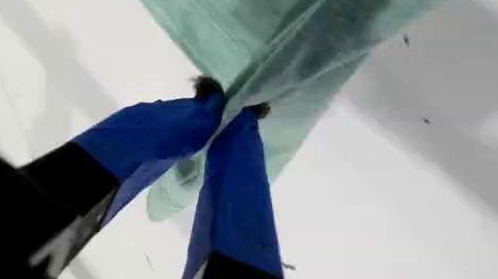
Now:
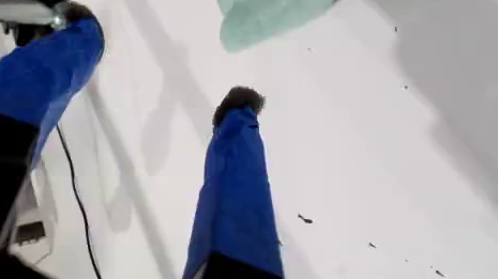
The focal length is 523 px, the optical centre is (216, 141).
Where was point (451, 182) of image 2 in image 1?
[483, 265]
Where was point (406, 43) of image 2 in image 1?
[409, 101]
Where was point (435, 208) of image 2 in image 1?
out of view
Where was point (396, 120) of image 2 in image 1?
[401, 189]
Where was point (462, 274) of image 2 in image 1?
out of view
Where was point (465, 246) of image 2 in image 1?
out of view
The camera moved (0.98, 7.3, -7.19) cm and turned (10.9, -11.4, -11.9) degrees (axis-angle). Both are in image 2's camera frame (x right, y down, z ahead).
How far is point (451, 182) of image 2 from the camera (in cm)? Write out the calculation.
Same point in image 1: (483, 265)
Lens distortion: small
Without the rotation = (483, 265) rotated by (-10.9, 11.4, 11.9) degrees = (610, 481)
Shift in y = 481 − 182 = 299 px
Pixels from centre = 481 − 141 = 340 px
Depth = (focal length × move down − pixels from centre × move ahead) / shift = (523 × 7.3 − 340 × (-7.19)) / 299 = (3817.9 − (-2444.6)) / 299 = 6262.5 / 299 = 20.9 cm
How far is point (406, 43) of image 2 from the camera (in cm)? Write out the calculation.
Same point in image 1: (409, 101)
Lens distortion: small
Without the rotation = (409, 101) rotated by (-10.9, 11.4, 11.9) degrees = (535, 259)
Shift in y = 259 − 43 = 216 px
Pixels from centre = 259 − 141 = 118 px
Depth = (focal length × move down − pixels from centre × move ahead) / shift = (523 × 7.3 − 118 × (-7.19)) / 216 = (3817.9 − (-848.42)) / 216 = 4666.32 / 216 = 21.6 cm
